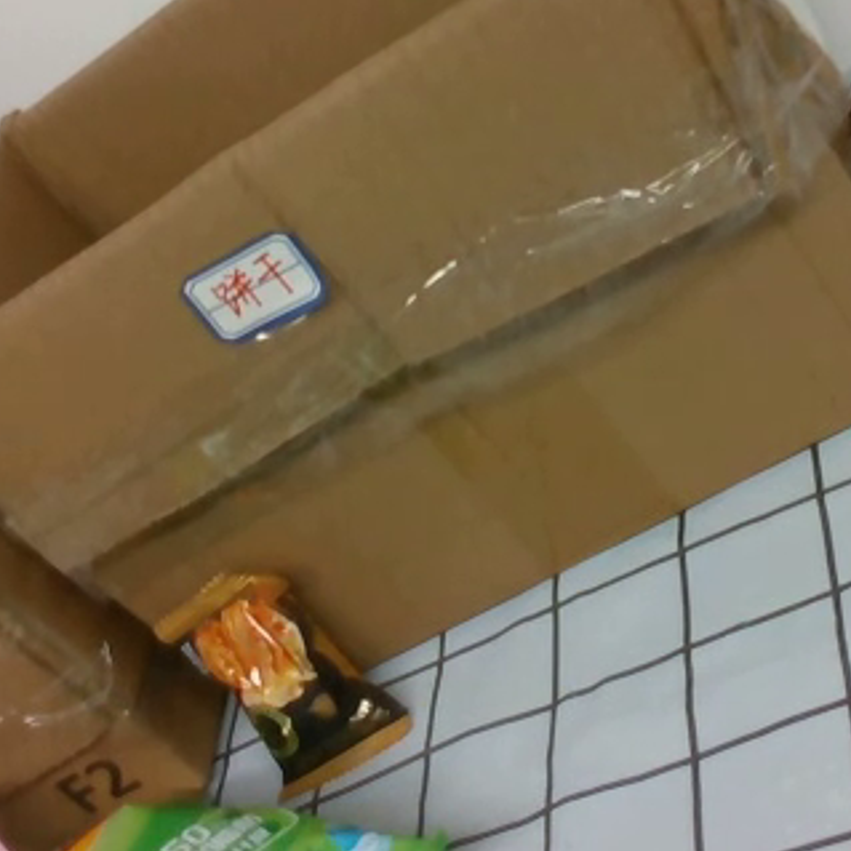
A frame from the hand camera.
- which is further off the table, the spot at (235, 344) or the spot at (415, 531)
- the spot at (235, 344)
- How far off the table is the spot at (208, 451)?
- 11.6 cm
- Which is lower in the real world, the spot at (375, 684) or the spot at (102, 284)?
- the spot at (375, 684)
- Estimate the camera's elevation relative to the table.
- 32.7 cm
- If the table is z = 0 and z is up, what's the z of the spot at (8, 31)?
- 20.0 cm
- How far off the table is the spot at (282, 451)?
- 10.2 cm
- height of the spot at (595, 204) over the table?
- 12.6 cm
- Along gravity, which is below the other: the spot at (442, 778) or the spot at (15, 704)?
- the spot at (442, 778)
